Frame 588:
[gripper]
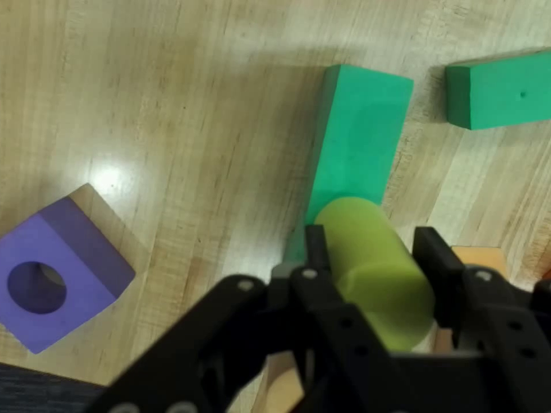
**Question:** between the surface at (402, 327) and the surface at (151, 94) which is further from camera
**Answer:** the surface at (151, 94)

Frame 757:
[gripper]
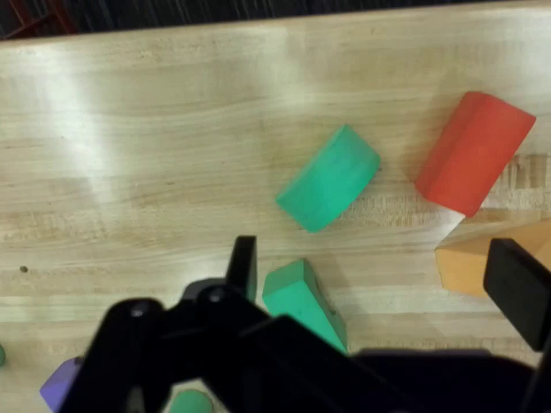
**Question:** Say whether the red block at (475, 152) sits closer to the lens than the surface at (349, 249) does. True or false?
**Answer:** true

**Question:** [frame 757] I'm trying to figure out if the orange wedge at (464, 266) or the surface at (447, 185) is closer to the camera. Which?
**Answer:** the surface at (447, 185)

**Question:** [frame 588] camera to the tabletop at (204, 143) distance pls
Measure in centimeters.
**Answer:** 29.0 centimetres

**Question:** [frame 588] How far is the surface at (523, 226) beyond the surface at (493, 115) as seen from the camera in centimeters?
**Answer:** 5.7 centimetres

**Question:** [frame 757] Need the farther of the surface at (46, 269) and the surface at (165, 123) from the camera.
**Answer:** the surface at (46, 269)

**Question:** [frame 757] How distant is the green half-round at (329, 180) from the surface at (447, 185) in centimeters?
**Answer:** 7.9 centimetres

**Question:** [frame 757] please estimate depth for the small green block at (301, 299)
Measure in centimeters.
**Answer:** 31.7 centimetres

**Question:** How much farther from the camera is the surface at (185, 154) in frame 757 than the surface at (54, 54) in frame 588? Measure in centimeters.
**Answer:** 4.9 centimetres

